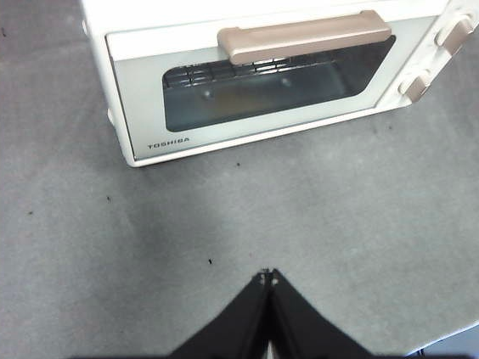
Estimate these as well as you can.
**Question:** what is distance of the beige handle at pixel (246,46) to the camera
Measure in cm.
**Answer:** 26.0 cm

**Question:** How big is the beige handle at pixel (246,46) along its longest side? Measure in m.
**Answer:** 0.128 m

